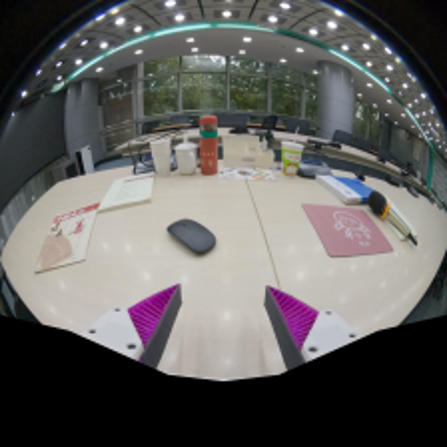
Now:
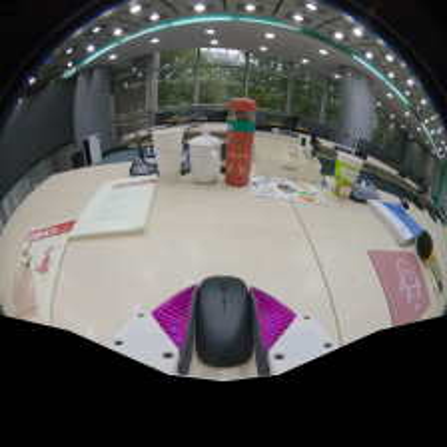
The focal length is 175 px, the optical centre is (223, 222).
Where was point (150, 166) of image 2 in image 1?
[148, 167]
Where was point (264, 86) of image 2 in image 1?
[246, 88]
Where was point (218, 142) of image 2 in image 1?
[194, 147]
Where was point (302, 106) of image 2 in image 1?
[285, 104]
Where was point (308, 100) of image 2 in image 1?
[290, 98]
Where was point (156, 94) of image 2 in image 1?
[142, 103]
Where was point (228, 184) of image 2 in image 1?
[203, 174]
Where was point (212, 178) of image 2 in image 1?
[192, 171]
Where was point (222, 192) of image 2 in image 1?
[199, 179]
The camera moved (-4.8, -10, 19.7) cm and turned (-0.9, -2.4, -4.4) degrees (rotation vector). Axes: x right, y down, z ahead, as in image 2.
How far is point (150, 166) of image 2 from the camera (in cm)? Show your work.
Same point in image 1: (148, 167)
Lens distortion: too large to triangulate
Depth by eye ≈ 49.7 cm
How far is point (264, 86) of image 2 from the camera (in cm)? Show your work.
Same point in image 1: (246, 88)
Lens distortion: too large to triangulate
Depth by eye ≈ 378.2 cm
